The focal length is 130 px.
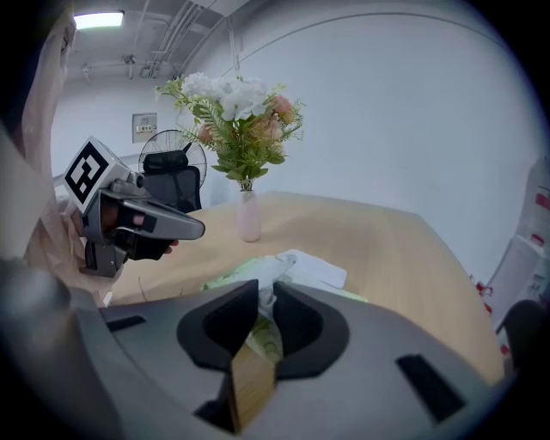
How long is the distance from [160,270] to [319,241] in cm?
36.5

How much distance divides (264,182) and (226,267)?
960mm

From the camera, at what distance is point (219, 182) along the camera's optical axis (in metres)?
1.569

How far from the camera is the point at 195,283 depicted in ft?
0.626

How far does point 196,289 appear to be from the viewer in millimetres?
179

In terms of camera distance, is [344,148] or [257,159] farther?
[344,148]

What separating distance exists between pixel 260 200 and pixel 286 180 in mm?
340

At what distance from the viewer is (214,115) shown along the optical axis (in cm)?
13.3

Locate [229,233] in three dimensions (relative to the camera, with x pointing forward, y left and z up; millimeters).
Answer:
(362, 116, -40)

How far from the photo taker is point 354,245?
0.924 feet

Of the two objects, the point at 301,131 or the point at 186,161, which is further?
the point at 186,161

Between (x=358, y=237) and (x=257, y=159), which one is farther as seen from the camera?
(x=358, y=237)

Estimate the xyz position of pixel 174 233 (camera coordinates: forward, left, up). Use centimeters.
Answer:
(13.1, 11.0, -1.6)

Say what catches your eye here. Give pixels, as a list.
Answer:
- white wet wipe [268,273]

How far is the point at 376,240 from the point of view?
29.4 centimetres

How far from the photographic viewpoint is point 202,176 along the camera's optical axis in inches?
47.87

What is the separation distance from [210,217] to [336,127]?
0.828 m

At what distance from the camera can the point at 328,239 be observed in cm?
31.6
